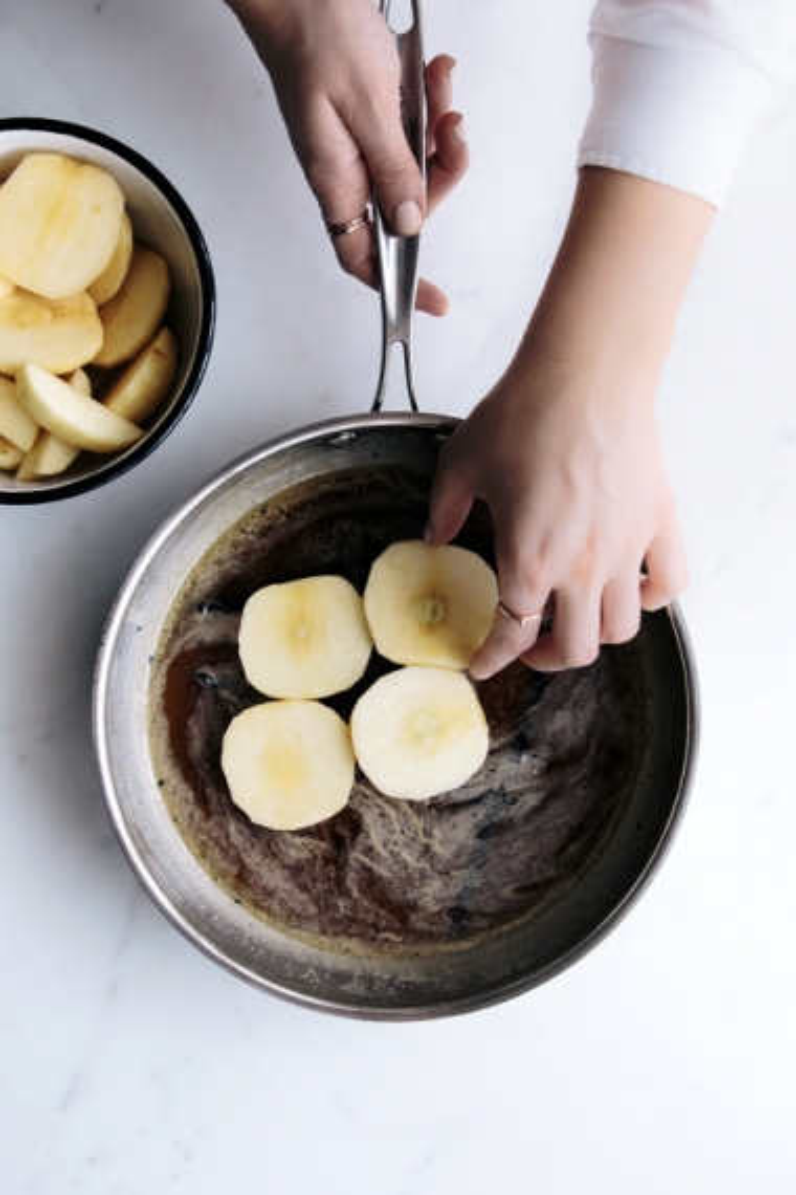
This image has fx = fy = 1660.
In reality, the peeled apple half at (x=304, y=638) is 6 cm wide.
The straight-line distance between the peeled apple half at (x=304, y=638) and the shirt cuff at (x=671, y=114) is 29 cm.
